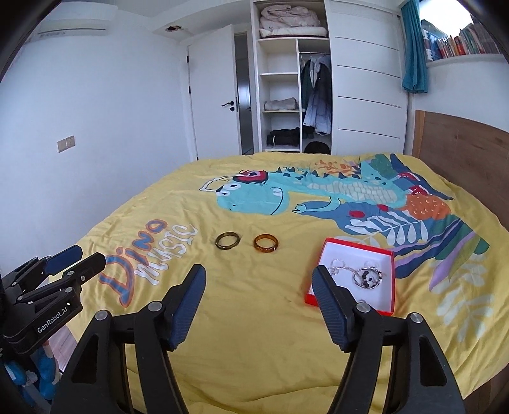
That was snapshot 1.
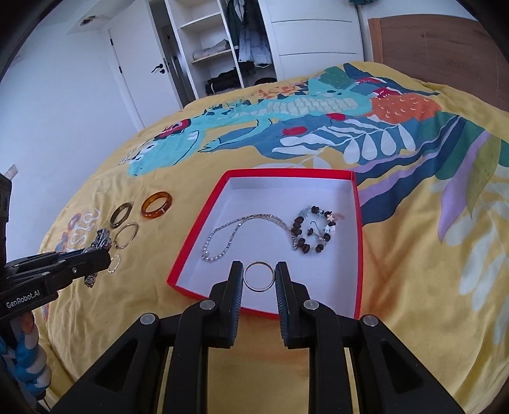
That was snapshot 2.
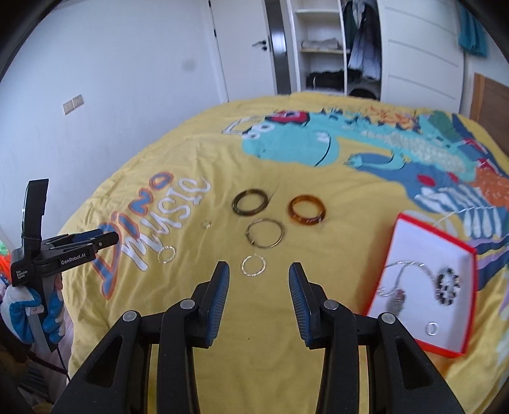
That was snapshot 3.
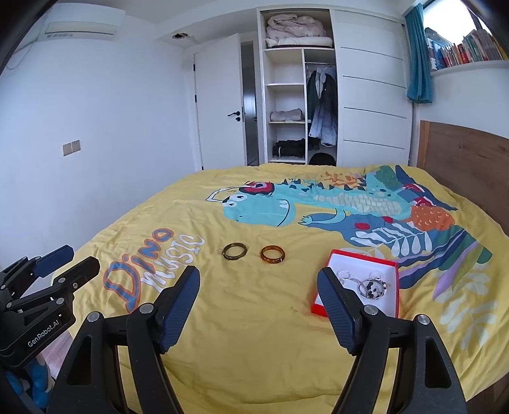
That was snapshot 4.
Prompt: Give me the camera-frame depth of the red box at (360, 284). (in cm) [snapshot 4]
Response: ~43.5 cm

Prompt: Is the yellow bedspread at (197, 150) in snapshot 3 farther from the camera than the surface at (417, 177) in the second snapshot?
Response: Yes

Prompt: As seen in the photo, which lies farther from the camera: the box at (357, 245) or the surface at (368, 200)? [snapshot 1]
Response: The surface at (368, 200)

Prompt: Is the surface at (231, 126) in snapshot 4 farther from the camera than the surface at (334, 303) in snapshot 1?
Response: Yes

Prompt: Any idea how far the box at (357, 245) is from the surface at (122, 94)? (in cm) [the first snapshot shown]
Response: ~218.3 cm

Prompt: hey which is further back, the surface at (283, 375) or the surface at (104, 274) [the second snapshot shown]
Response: The surface at (104, 274)

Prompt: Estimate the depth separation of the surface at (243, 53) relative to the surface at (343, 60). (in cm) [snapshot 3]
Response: ~35.8 cm

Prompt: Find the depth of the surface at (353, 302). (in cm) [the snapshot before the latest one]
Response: ~23.9 cm

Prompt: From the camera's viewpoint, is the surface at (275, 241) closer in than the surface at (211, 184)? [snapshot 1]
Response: Yes

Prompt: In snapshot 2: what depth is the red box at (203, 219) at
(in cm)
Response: ~27.0 cm

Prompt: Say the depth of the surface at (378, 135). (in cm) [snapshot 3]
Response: ~57.4 cm

